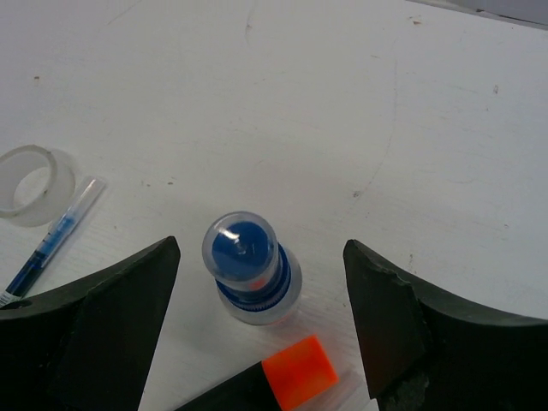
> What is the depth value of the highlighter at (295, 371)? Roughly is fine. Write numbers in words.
seventeen centimetres
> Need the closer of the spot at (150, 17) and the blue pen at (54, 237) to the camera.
the blue pen at (54, 237)
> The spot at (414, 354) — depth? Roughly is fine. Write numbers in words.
eight centimetres
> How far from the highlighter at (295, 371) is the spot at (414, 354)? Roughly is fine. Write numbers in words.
ten centimetres
